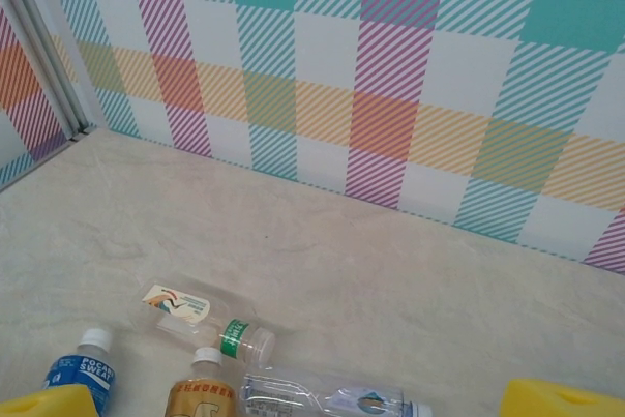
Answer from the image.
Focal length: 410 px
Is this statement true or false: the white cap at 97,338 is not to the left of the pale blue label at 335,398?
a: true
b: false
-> b
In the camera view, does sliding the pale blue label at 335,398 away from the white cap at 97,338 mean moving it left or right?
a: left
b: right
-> b
